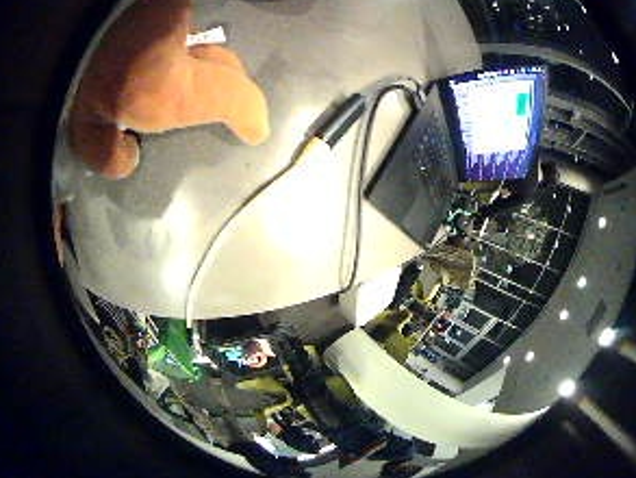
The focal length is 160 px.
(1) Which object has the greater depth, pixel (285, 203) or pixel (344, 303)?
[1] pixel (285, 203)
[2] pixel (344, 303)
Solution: [2]
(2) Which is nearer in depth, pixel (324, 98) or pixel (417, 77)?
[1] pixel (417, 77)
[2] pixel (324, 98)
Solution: [2]
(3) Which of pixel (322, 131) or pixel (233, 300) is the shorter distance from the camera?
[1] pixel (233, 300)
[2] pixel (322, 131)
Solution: [2]
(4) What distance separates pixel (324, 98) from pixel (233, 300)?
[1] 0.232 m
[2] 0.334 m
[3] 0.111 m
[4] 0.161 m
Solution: [1]
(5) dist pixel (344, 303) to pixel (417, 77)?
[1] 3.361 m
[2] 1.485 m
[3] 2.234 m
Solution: [2]
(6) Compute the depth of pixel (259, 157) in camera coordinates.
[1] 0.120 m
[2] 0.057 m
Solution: [1]
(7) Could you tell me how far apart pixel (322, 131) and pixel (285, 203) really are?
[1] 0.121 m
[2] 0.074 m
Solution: [2]
